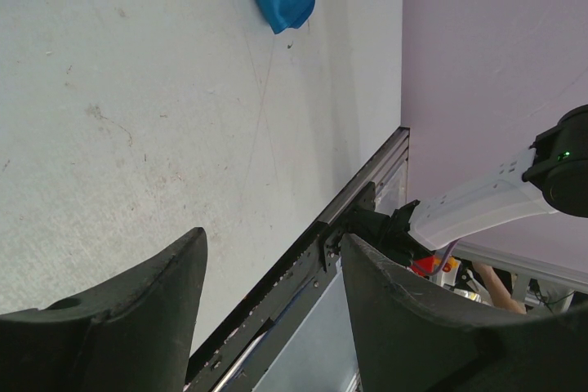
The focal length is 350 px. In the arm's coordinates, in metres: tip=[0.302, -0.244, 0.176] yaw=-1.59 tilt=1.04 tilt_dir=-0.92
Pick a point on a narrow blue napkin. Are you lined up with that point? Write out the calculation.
Narrow blue napkin: pixel (288, 18)
Going straight down, the gripper lands at: (83, 179)
Error right in the picture ≈ 0.210 m
Error up in the picture ≈ 0.126 m
Picture right, in the arm's axes = (cos(yaw), sin(yaw)) = (cos(-1.59), sin(-1.59)) = (-0.019, -1.000)
Picture up, in the arm's axes = (-sin(yaw), cos(yaw)) = (1.000, -0.019)
Move = error right · picture right + error up · picture up = 0.210 · (-0.019, -1.000) + 0.126 · (1.000, -0.019) = (0.122, -0.212) m
New position = tip + move = (0.302, -0.244) + (0.122, -0.212) = (0.424, -0.456) m
Distance to move = √(0.122² + (-0.212)²) = 0.245 m
Lined up (within 0.02 m)? 0.245 ≥ 0.02, so no
